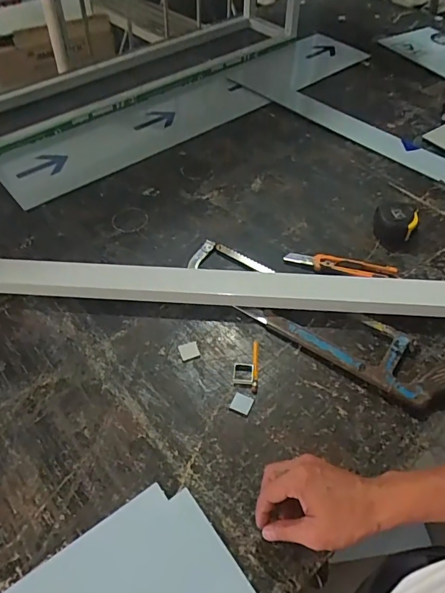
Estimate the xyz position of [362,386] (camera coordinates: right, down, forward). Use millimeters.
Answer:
(189, 122, 598)

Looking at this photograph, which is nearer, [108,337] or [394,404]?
[394,404]

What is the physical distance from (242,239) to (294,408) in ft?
1.038

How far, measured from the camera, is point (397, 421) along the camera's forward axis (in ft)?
1.873

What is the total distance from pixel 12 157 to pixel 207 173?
44.9 centimetres

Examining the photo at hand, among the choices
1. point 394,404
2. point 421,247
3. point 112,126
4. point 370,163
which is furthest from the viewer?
point 112,126

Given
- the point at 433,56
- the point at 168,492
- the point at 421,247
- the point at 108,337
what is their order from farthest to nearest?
the point at 433,56 → the point at 421,247 → the point at 108,337 → the point at 168,492

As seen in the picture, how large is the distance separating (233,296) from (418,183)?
484 millimetres

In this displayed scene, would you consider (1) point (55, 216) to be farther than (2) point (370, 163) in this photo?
No

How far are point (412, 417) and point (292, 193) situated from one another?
0.483 metres

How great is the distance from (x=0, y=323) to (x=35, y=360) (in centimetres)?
9.6

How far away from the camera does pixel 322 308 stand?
67.0 centimetres

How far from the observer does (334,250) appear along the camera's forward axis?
76.2cm

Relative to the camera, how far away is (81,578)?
1.580 feet

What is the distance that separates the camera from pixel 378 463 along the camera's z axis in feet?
1.764

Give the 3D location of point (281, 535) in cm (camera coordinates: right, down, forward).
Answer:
(6.1, 24.3, 45.1)

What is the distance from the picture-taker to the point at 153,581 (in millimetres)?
488

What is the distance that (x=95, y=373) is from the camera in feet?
2.047

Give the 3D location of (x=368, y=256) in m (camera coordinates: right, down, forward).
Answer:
(0.251, -0.069, 0.763)

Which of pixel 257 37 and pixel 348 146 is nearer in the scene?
pixel 348 146

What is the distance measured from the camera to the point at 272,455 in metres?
0.549

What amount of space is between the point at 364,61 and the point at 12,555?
1339 mm

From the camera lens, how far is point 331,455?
547 millimetres
